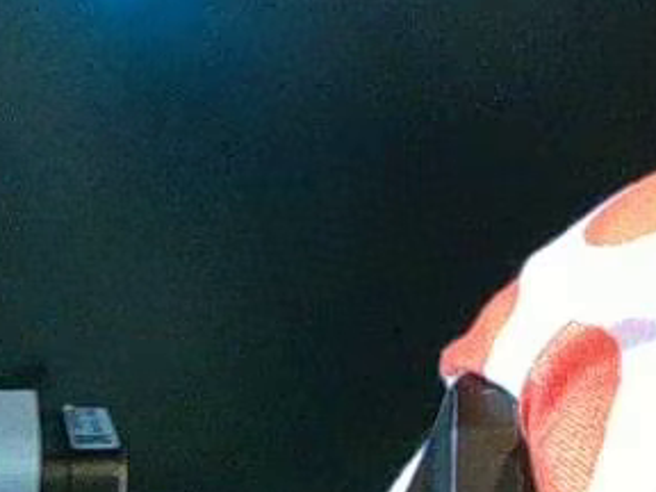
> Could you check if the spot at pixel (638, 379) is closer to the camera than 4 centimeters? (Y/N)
N
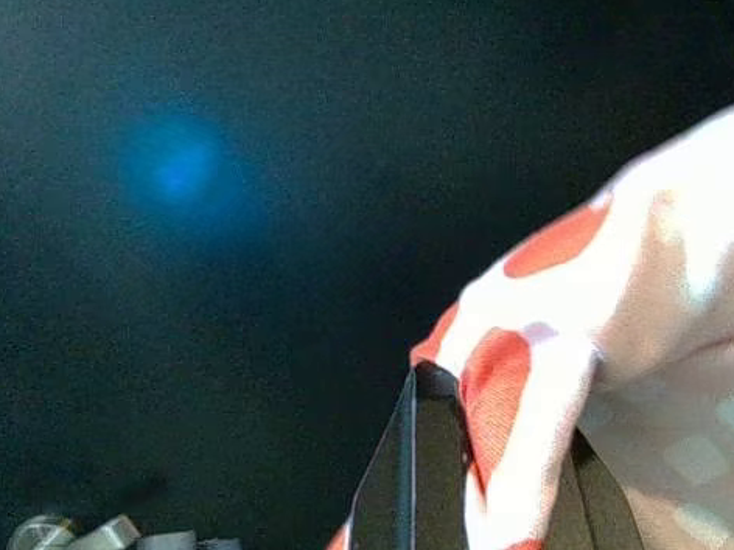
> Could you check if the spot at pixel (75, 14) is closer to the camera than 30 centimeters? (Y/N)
N
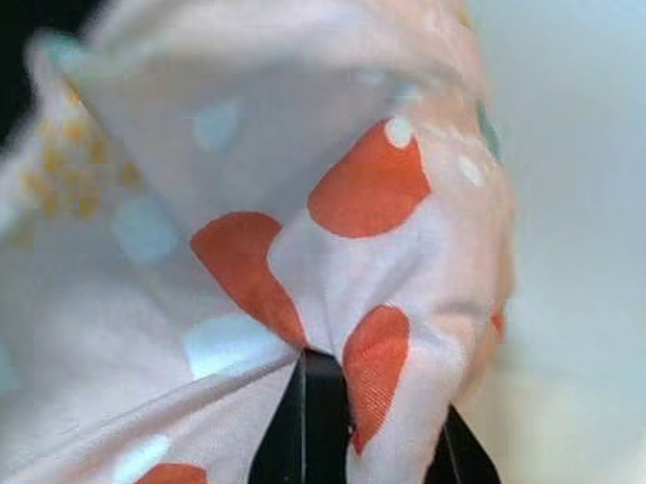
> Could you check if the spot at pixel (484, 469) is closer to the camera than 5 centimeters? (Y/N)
N
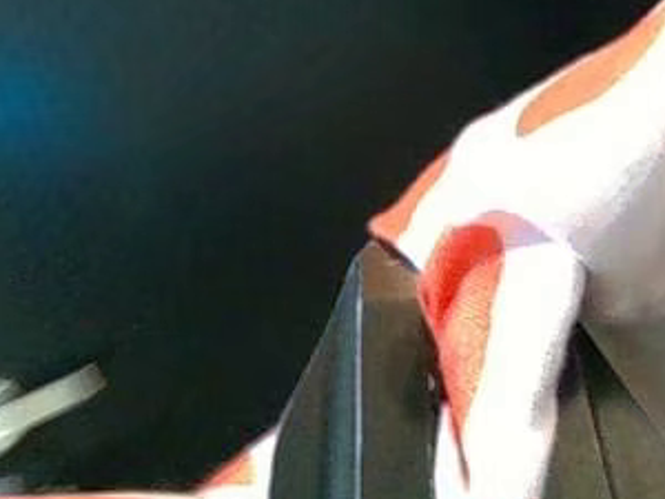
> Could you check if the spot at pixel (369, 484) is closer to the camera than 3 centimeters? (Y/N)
N
